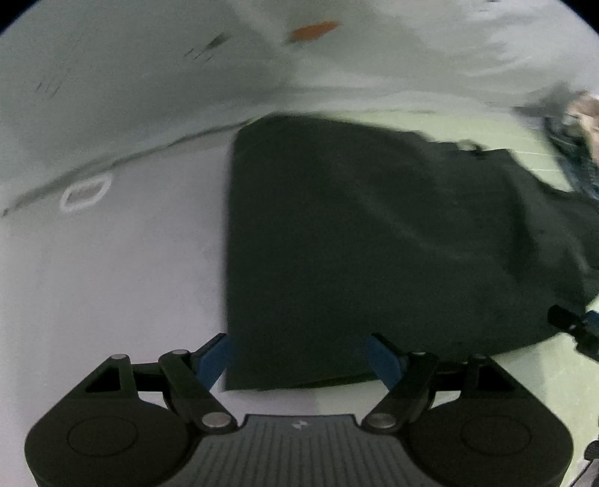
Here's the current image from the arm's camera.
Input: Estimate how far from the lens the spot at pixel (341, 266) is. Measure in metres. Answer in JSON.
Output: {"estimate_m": 0.219}
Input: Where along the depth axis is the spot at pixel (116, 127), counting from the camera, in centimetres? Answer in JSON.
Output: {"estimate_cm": 31.3}
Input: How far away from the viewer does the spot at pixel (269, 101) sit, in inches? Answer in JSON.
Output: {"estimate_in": 14.7}
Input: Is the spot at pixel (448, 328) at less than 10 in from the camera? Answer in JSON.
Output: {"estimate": true}
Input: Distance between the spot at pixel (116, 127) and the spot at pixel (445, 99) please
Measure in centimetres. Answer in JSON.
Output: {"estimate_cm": 58.8}
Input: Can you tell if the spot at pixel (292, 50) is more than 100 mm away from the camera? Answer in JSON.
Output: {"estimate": true}
